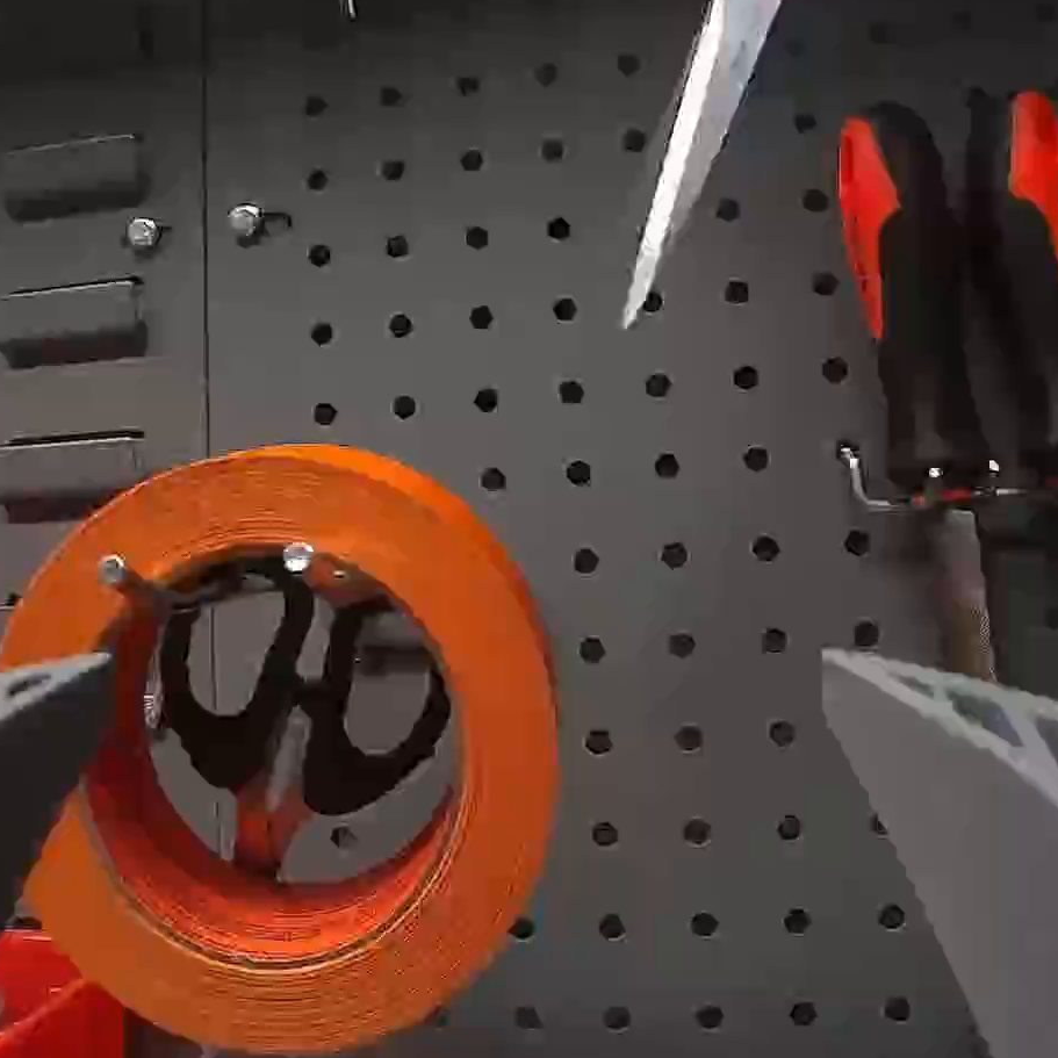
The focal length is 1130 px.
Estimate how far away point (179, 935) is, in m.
0.211
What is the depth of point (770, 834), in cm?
30.1
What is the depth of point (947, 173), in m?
0.324
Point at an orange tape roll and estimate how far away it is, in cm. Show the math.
Position in the image: (224, 955)
Edges: (249, 451), (323, 1052)
Span in the image = √((323 - 249)² + (1052 - 451)²) = 606 px
True span ≈ 11.6 cm
Depth = focal length × true span / span in the image = 1130 × 11.6 / 606 = 21.6 cm
